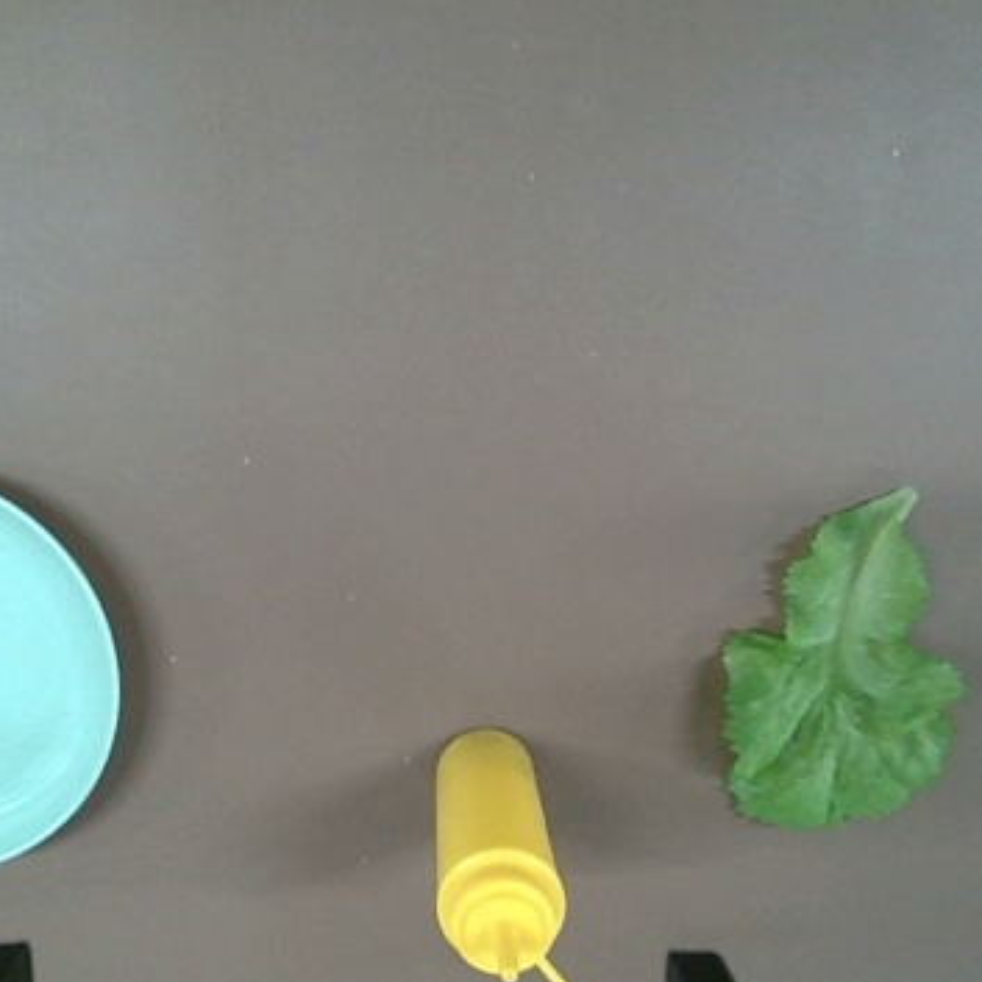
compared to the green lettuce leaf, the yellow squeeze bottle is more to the left in this shot.
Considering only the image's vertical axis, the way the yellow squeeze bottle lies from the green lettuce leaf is down.
